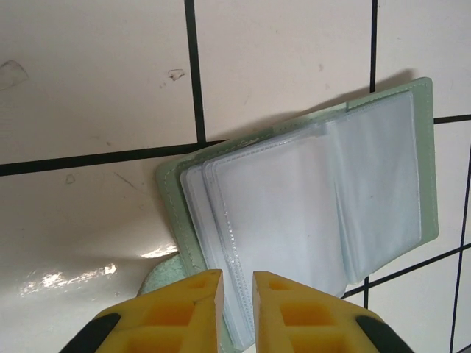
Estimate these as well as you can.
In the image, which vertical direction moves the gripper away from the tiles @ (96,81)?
down

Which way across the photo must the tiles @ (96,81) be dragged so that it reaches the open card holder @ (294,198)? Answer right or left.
right

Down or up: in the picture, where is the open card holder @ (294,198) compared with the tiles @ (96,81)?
down

